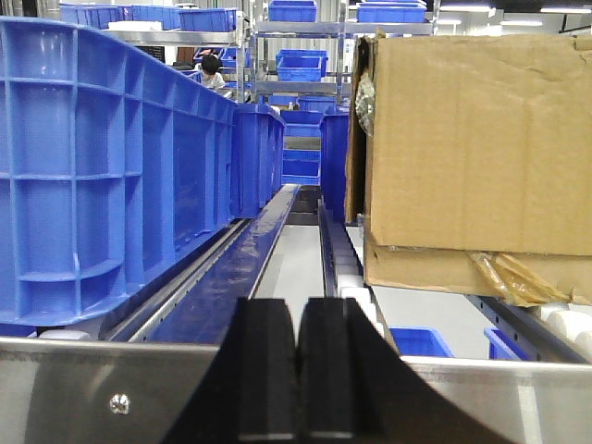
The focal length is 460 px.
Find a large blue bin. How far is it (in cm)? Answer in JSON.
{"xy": [107, 203], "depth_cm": 28.2}
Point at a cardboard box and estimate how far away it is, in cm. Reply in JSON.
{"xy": [475, 162], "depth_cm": 33.9}
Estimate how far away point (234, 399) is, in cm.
7.7
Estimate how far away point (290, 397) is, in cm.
7.7
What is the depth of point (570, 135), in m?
0.330
